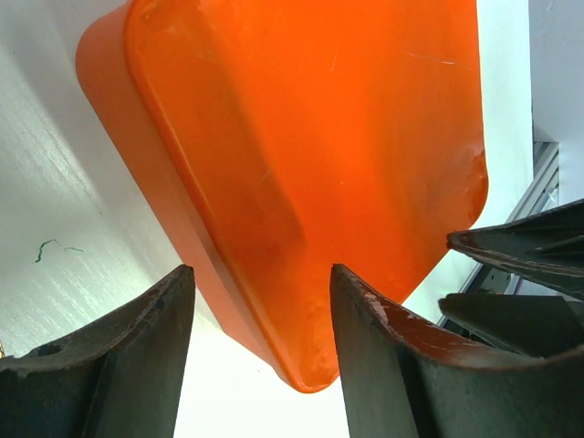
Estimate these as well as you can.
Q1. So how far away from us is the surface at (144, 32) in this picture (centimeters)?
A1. About 10 cm.

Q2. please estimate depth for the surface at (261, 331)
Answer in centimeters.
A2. 16 cm.

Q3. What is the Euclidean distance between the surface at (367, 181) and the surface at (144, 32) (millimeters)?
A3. About 115 mm apart.

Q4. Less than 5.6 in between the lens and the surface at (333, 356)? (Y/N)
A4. N

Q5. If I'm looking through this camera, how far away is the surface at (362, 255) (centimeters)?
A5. It's about 19 cm away.

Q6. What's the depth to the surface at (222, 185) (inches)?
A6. I'd say 5 in.

